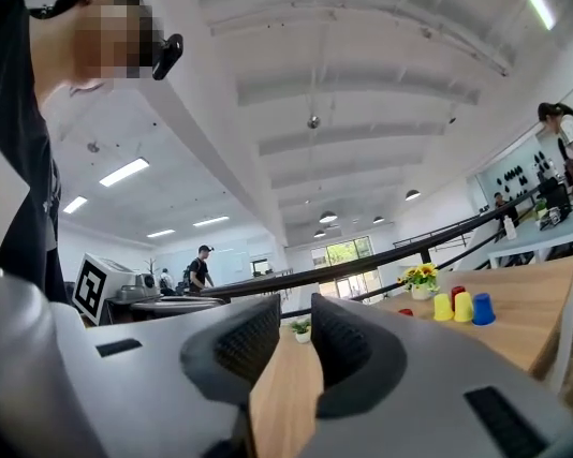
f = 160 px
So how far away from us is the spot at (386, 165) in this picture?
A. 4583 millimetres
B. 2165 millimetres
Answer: A
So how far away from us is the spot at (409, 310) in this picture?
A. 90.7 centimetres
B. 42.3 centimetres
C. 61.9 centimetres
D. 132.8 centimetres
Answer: B
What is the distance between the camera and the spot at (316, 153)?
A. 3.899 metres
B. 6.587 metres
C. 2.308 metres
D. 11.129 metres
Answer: A
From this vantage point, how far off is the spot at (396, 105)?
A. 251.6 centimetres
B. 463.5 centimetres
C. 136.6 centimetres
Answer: A
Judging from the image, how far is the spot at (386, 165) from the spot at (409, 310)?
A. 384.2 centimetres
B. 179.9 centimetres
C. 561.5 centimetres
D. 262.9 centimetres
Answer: C
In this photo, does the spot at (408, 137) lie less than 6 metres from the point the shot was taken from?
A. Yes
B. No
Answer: A
